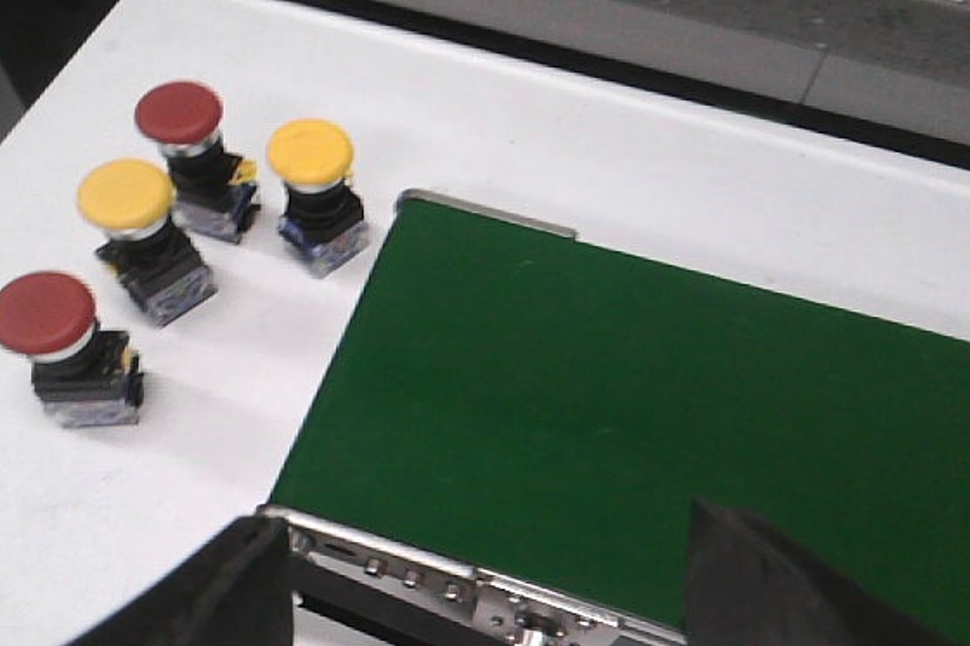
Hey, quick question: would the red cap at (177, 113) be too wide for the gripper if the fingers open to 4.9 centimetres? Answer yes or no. No
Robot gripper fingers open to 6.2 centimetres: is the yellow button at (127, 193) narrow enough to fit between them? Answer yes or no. Yes
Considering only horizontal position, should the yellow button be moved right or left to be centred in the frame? Right
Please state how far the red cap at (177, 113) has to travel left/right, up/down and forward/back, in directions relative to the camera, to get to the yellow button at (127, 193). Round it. Left: 1 centimetre, down: 4 centimetres, back: 2 centimetres
